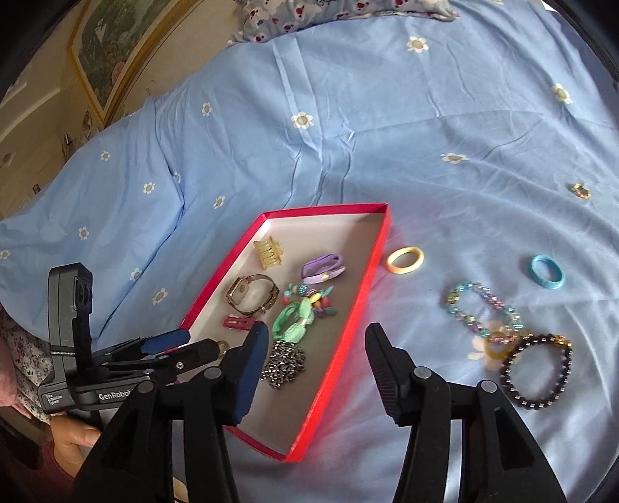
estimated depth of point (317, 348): 20.7 centimeters
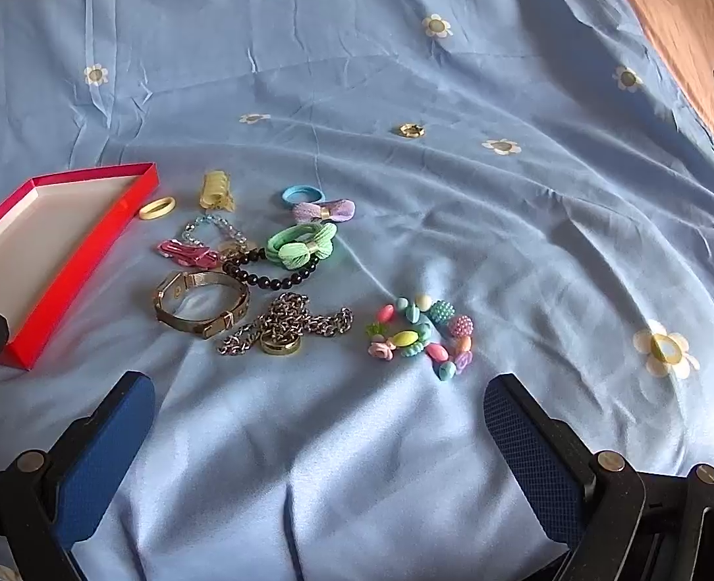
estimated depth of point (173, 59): 55.2 centimeters
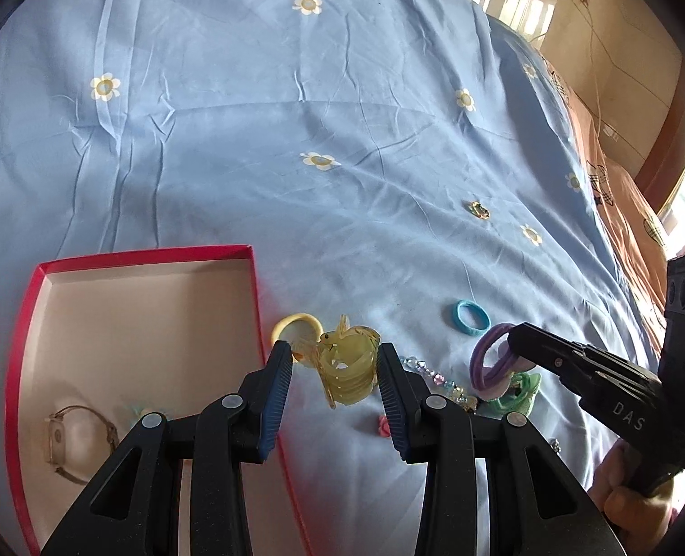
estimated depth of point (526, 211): 41.5 centimeters
